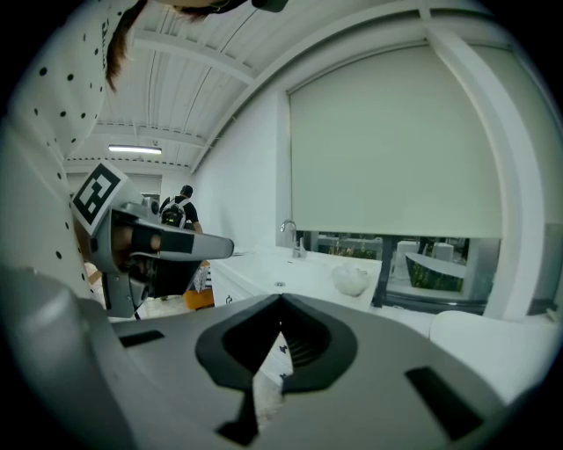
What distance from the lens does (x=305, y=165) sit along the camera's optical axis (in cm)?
106.8

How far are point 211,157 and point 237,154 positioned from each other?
135.7 cm

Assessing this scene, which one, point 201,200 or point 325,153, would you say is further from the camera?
point 201,200

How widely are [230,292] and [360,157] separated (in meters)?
1.167

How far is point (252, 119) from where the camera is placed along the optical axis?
1358 mm

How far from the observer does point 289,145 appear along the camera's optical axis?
46.71 inches

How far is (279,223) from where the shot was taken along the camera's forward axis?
1.124 m

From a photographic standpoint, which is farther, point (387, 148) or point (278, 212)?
point (278, 212)

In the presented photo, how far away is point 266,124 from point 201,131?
197.4 centimetres

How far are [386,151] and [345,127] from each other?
1.203 feet

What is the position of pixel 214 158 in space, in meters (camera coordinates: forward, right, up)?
(2.309, -1.353, 1.376)

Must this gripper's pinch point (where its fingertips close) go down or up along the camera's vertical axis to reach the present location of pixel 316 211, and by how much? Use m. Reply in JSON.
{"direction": "up", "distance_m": 0.176}

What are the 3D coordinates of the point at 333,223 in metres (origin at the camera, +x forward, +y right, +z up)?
(0.918, 0.381, 0.023)

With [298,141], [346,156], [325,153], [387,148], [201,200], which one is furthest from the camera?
[201,200]

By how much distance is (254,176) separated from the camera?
130.1 cm

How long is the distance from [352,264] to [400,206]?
514mm

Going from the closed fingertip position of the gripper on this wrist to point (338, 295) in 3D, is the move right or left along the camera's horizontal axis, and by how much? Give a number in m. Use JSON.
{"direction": "right", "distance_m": 0.202}

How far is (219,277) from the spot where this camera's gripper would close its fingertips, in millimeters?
822

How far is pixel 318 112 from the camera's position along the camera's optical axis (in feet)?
3.074

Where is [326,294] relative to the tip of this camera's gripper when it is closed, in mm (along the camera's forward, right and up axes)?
(310, 165, -185)

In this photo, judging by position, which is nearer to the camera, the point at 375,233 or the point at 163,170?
the point at 375,233

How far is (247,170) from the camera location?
55.06 inches

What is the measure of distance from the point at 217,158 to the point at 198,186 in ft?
5.361

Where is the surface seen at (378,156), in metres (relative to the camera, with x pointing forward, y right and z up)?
(0.665, 0.617, 0.451)

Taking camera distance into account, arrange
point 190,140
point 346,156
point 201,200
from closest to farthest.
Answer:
1. point 346,156
2. point 190,140
3. point 201,200

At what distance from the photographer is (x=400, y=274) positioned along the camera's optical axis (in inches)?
36.41

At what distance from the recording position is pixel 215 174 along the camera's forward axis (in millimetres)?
2212
